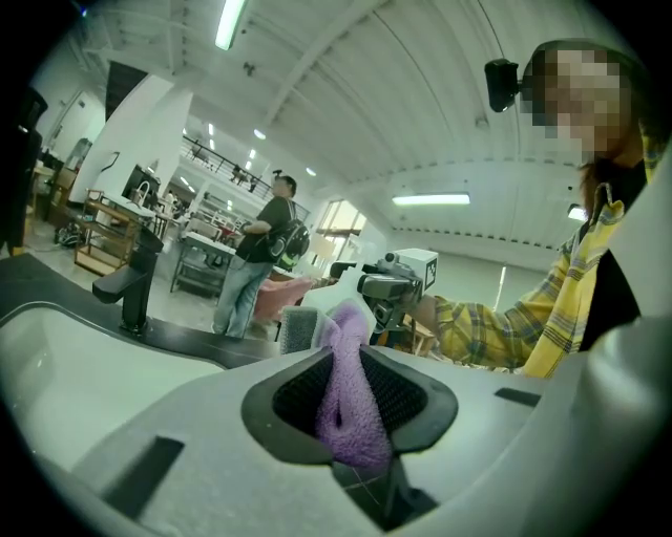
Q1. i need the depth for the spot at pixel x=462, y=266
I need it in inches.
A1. 127.4

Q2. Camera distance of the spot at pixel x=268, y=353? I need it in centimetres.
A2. 37.5

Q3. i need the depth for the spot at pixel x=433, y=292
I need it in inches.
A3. 141.2

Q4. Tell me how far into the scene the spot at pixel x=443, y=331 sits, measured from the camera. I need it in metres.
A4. 0.251

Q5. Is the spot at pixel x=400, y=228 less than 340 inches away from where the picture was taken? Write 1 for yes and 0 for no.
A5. 1

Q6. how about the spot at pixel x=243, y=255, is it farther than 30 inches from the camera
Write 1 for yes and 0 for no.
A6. 1

